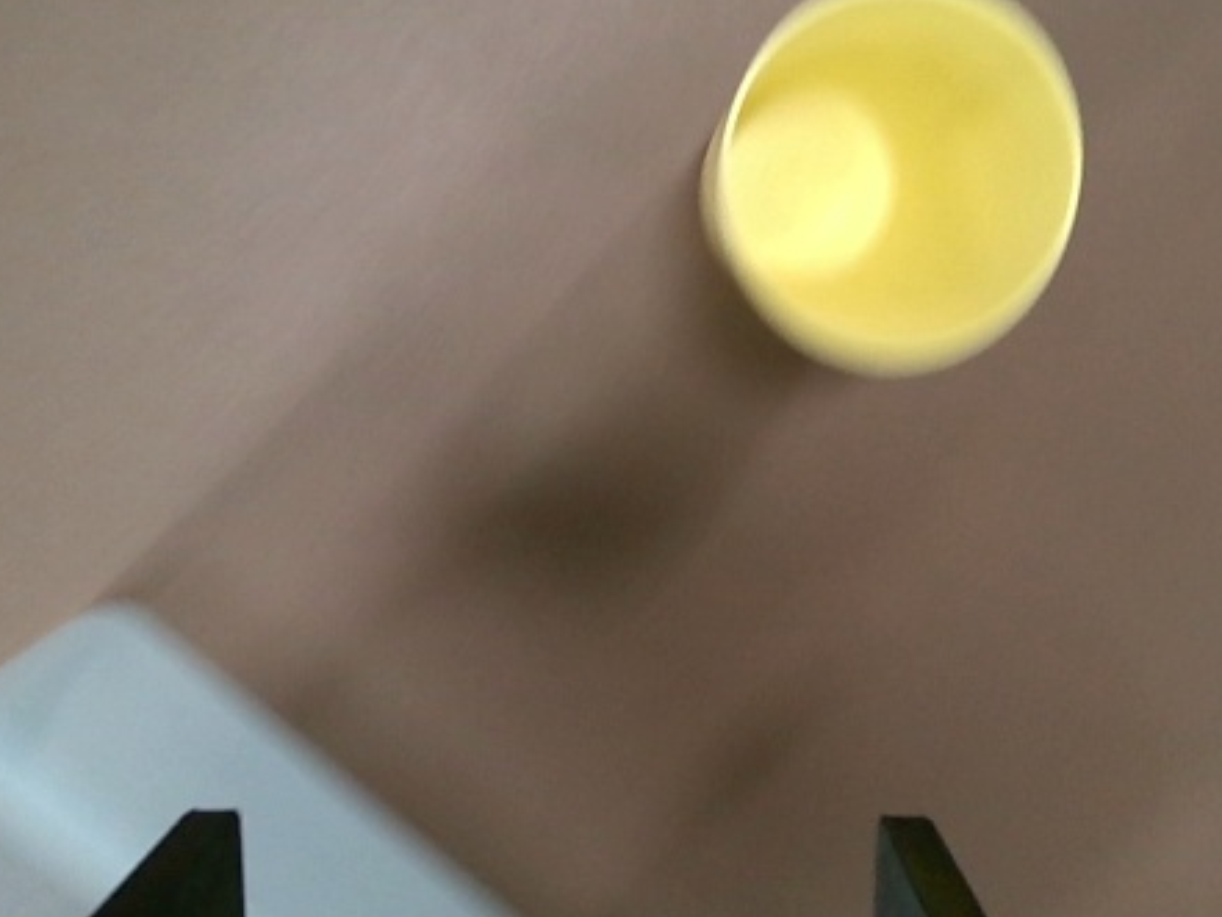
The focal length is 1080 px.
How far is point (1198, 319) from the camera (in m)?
0.314
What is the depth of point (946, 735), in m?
0.333
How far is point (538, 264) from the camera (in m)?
0.289
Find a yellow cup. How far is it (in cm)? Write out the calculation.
Location: (890, 167)
Opposite edges: (738, 90), (1060, 251)
Size in pixels = sqrt((1060 - 738)**2 + (251 - 90)**2) = 360 px
Actual size ~ 8.9 cm
Distance from the camera = focal length * actual size / size in pixels = 1080 * 8.9 / 360 = 26.7 cm
